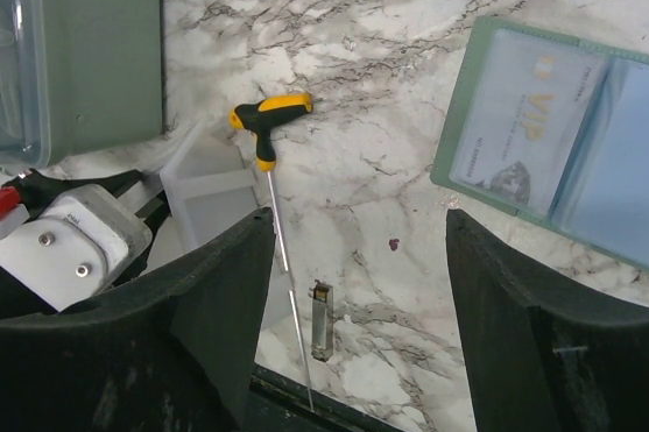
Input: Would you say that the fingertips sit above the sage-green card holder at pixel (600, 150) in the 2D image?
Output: no
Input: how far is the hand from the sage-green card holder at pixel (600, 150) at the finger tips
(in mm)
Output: around 158 millimetres
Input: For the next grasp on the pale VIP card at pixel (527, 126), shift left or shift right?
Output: right
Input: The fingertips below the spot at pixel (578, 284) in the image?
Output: no
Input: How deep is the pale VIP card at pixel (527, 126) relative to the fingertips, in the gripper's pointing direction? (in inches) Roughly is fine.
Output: around 4 inches
